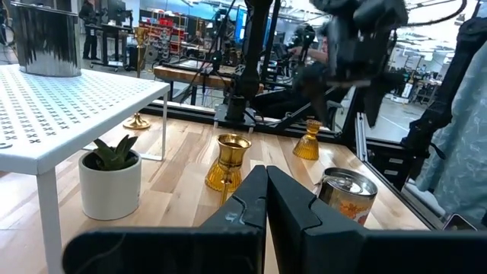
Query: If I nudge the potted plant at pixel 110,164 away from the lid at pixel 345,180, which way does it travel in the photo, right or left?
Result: Left
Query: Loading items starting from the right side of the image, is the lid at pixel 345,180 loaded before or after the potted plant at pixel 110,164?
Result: Before
